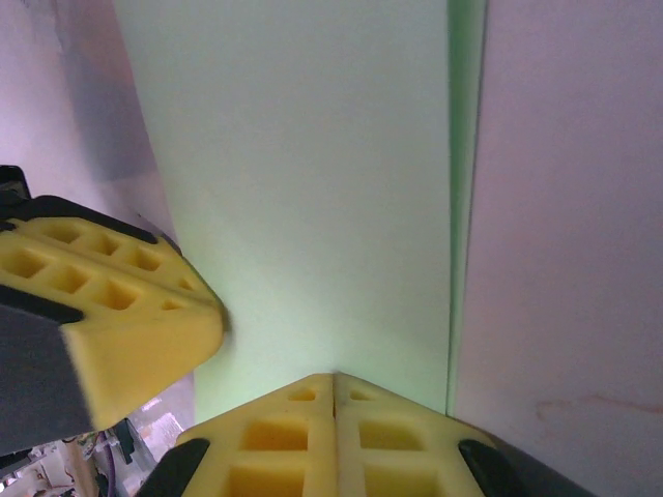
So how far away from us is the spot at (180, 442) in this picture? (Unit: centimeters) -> Looks like 6.3 cm.
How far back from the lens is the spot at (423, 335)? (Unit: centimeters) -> Around 7.0 cm.
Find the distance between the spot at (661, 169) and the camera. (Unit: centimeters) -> Maybe 4.0 cm.
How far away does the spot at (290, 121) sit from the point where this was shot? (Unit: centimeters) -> Approximately 7.7 cm.
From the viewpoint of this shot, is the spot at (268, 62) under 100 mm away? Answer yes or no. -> Yes
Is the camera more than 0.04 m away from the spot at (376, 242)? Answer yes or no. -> Yes
